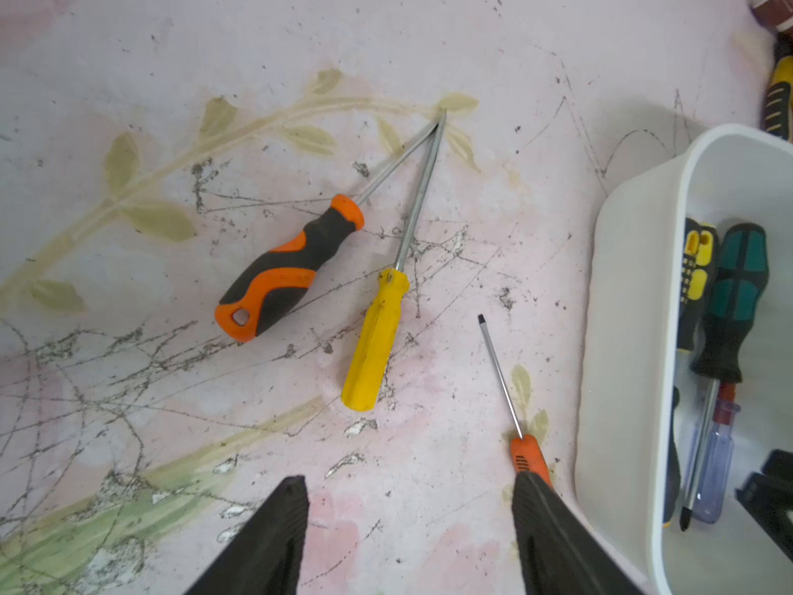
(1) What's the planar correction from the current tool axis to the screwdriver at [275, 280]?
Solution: Left 0.058 metres, up 0.028 metres.
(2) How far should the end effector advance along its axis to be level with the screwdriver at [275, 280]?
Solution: 0.074 metres.
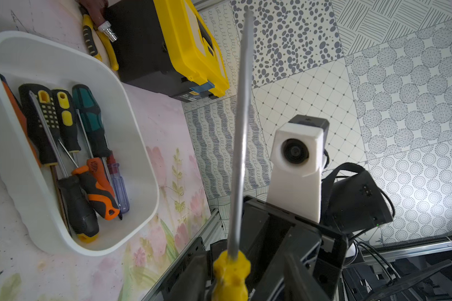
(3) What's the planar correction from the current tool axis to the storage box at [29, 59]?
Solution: Left 0.259 metres, up 0.090 metres.
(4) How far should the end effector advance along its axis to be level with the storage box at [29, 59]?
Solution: 0.187 metres.
